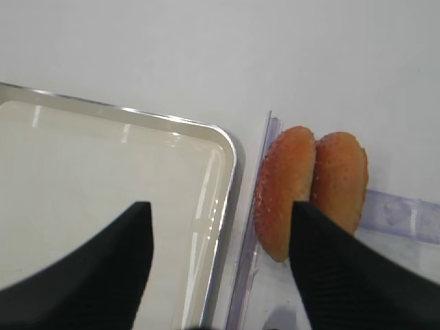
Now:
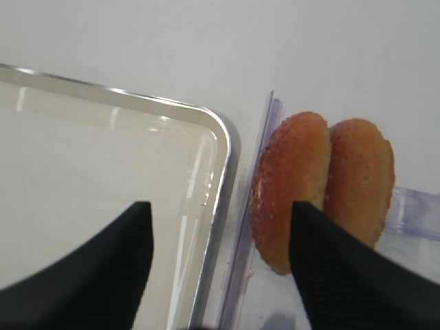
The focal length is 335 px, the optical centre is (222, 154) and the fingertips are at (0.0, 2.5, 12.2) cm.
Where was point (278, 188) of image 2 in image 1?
[274, 186]
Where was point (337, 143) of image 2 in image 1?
[323, 151]
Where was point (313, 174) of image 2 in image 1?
[301, 174]
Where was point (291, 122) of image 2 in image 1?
[285, 134]
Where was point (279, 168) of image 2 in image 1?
[274, 171]
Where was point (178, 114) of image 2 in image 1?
[188, 131]
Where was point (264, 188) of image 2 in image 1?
[263, 188]
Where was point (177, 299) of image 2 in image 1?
[190, 295]
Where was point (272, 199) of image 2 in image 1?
[269, 195]
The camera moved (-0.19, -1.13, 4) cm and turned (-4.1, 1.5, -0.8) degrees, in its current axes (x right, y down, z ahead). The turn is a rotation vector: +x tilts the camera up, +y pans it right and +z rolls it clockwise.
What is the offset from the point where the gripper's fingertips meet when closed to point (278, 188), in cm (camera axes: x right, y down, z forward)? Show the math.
In image 1: (274, 186)
Lens distortion: small
With the camera's turn undone = (274, 186) rotated by (4.1, -1.5, 0.8) degrees = (265, 163)
Shift in y = 163 - 188 = -25 px
Pixels from centre = 163 - 154 = 9 px
Depth = (focal length · move down - pixels from centre · move ahead) / shift = (335 · (-1.13) - 9 · 4) / (-25) = (-378.55 - 36) / (-25) = -414.55 / (-25) = 16.6 cm
Right of the camera = (x - centre x) · depth / focal length = (278 - 222) · 16.6 / 335 = 2.8 cm
Down from the camera = (y - centre y) · depth / focal length = (188 - 154) · 16.6 / 335 = 1.7 cm
Offset = (right, down, depth) - fingertips = (2.8, 1.7, 16.6) - (0.0, 2.5, 12.2) = (2.8, -0.8, 4.4) cm
Between the fingers? no
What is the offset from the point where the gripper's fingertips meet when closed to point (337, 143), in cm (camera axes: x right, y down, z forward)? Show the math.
In image 1: (323, 151)
Lens distortion: small
With the camera's turn undone = (323, 151) rotated by (4.1, -1.5, 0.8) degrees = (314, 128)
Shift in x = 314 - 337 = -23 px
Pixels from centre = 314 - 222 = 92 px
Depth = (focal length · move right - pixels from centre · move ahead) / shift = (335 · (-0.19) - 92 · 4) / (-23) = (-63.65 - 368) / (-23) = -431.65 / (-23) = 18.8 cm
Right of the camera = (x - centre x) · depth / focal length = (337 - 222) · 18.8 / 335 = 6.5 cm
Down from the camera = (y - centre y) · depth / focal length = (143 - 154) · 18.8 / 335 = -0.6 cm
Offset = (right, down, depth) - fingertips = (6.5, -0.6, 18.8) - (0.0, 2.5, 12.2) = (6.5, -3.1, 6.6) cm
Between the fingers? no
